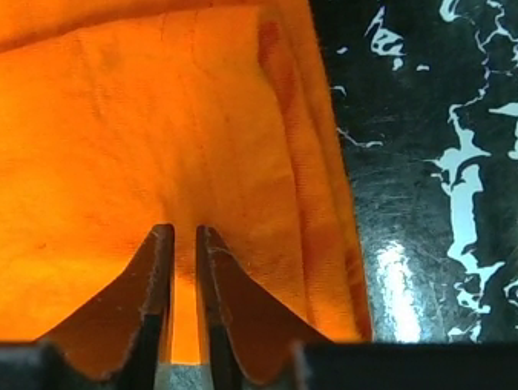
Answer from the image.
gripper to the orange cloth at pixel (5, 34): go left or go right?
Left.
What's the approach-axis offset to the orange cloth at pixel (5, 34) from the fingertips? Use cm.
About 3.2cm.
